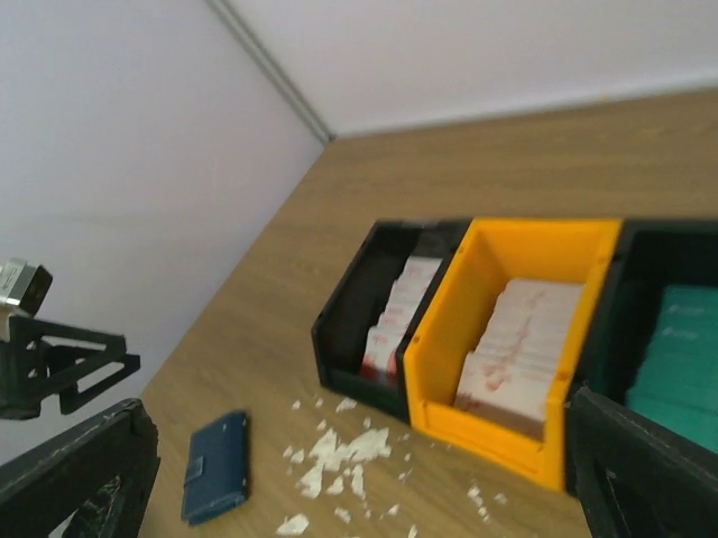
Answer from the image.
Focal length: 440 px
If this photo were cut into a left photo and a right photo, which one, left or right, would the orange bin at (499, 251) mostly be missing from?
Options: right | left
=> left
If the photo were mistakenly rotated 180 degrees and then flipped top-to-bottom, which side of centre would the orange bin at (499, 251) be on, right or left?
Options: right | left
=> left
